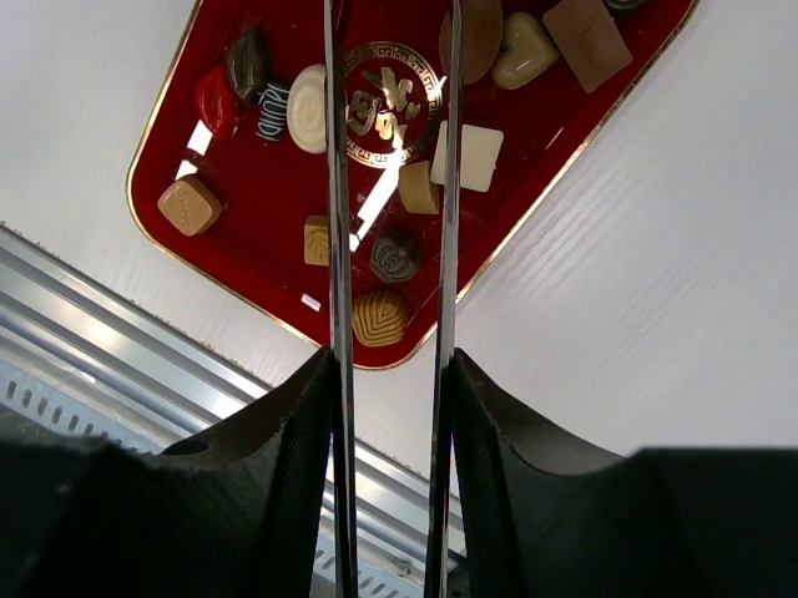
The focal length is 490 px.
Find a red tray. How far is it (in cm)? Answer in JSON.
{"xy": [269, 186], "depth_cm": 24.6}
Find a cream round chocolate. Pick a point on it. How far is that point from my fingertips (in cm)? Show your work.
Where the fingertips would meet: pixel (391, 357), depth ≈ 14.9 cm
Cream round chocolate: pixel (306, 115), depth ≈ 21.9 cm
Ahead = object depth - fingertip depth = 21.9 - 14.9 = 7.0 cm
Right of the fingertips ≈ -4.0 cm
Down from the fingertips ≈ -10.1 cm
Straight-line distance = √(ahead² + right² + down²) = √(7.0² + (-4.0)² + (-10.1)²) = 12.9 cm
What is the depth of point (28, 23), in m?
0.23
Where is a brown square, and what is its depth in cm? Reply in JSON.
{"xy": [586, 34], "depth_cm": 19.0}
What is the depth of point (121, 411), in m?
0.32
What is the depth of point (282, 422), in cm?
8.6
